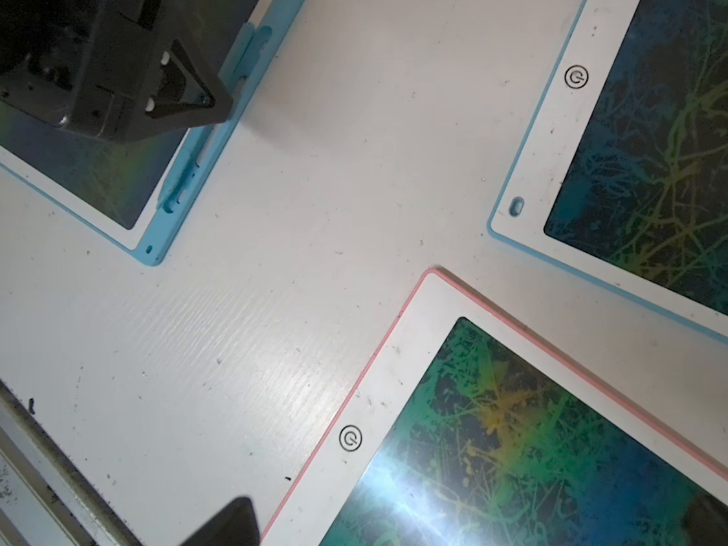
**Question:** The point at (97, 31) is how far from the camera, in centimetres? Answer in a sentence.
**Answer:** The camera is separated from the point at (97, 31) by 20.2 cm.

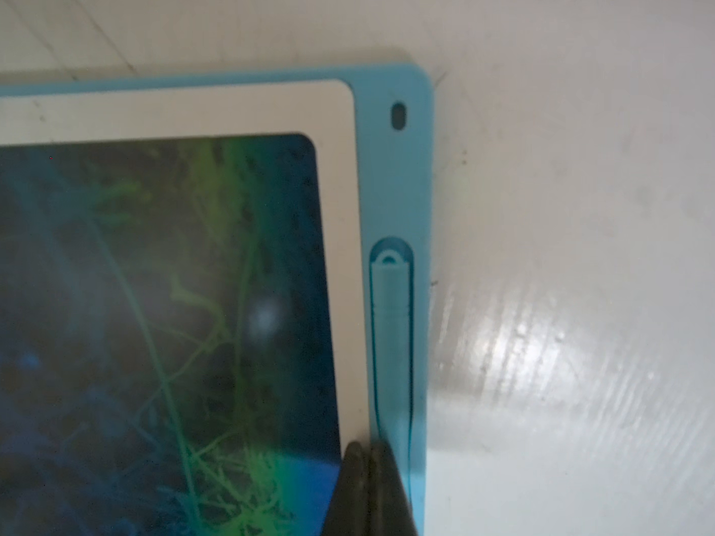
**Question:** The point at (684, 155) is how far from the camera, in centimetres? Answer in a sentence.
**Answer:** The camera is separated from the point at (684, 155) by 7.0 cm.

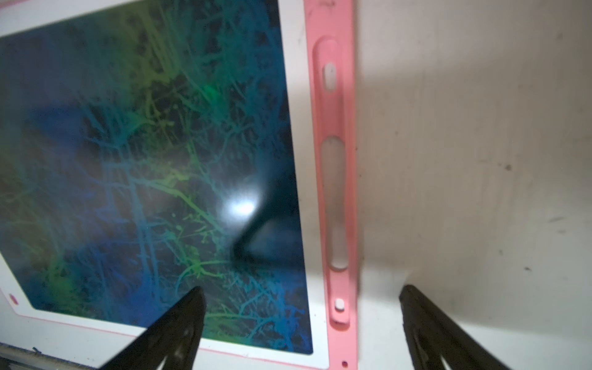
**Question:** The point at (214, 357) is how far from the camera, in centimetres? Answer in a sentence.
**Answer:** The camera is separated from the point at (214, 357) by 13.5 cm.

